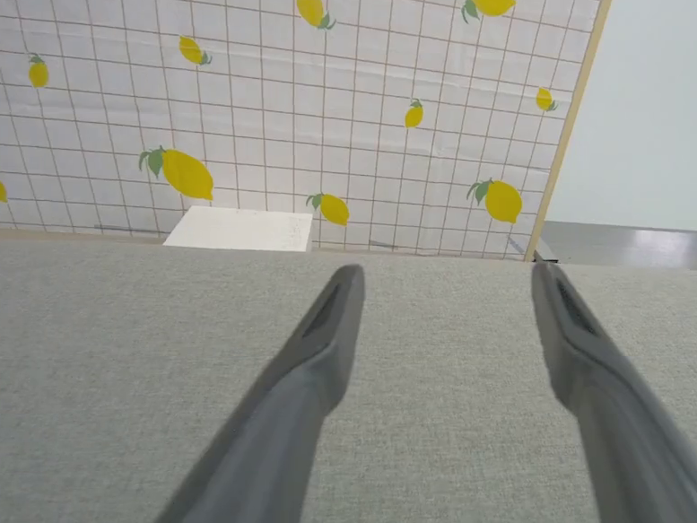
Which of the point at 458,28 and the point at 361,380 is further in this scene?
the point at 458,28

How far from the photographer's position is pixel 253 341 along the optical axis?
271 mm

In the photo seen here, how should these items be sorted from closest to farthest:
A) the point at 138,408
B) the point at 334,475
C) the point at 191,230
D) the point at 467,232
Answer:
the point at 334,475, the point at 138,408, the point at 191,230, the point at 467,232

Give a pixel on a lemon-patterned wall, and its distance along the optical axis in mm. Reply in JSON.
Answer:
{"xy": [217, 74], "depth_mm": 745}

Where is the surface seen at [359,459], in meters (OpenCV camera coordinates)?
(0.005, 0.089, 0.203)

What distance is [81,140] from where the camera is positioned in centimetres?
81.5

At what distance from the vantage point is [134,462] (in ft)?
0.672

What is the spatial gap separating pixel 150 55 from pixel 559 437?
782 mm

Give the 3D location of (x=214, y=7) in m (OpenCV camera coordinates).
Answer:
(-0.200, -0.384, 0.691)

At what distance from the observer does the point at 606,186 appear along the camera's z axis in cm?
102.4

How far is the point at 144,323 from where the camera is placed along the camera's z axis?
0.284 meters

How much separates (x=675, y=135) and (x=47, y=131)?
129.9 centimetres

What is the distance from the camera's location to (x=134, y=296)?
1.012 feet

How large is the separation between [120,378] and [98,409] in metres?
0.020

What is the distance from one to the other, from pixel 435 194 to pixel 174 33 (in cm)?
50.3

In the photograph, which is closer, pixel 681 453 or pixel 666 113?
pixel 681 453

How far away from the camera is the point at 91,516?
186 mm

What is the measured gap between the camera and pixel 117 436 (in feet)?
0.708
